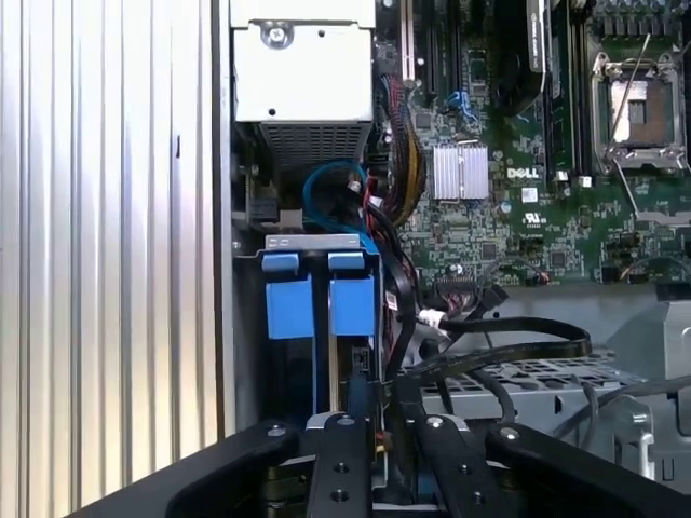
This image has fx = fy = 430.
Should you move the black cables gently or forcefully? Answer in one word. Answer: Gently
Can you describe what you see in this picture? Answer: My gripper is over an open Dell computer with a green motherboard, a metal power supply, two blue plastic parts in a bay and many loose cables, next to a ridged metallic surface.
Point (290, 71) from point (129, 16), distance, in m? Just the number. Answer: 0.254
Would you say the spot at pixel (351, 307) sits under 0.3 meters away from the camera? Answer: Yes
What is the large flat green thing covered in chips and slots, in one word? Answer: Motherboard
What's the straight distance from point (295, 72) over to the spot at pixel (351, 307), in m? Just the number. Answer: 0.109
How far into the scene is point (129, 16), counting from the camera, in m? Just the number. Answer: 0.351
